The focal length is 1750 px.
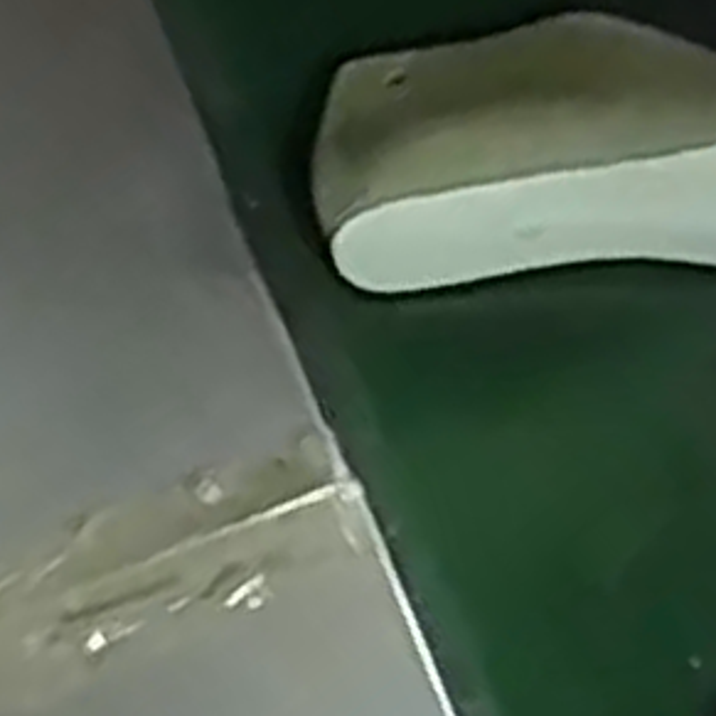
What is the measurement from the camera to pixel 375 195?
0.644 m

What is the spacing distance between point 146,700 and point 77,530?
68 mm

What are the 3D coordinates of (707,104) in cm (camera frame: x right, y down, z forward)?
(12.8, -9.2, 64.8)

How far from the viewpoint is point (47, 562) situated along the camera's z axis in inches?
25.25

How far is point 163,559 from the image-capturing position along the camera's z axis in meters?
0.638

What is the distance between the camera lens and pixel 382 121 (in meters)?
0.673

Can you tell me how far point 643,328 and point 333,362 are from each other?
0.124 m

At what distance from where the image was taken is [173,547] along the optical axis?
2.099 feet

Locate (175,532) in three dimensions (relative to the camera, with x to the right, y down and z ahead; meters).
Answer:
(-0.067, 0.064, 0.642)

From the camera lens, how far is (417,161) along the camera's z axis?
25.53 inches

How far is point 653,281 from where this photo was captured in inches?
27.64

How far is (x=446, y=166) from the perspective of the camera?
64.8 centimetres

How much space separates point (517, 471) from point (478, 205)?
0.108 m

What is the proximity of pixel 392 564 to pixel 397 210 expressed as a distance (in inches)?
5.11

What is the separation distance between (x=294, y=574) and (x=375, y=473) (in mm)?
63

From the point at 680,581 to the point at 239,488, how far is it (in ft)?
0.569

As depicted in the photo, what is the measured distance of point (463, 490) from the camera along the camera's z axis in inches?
26.81

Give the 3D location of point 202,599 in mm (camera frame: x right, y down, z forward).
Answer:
(-57, 88, 634)
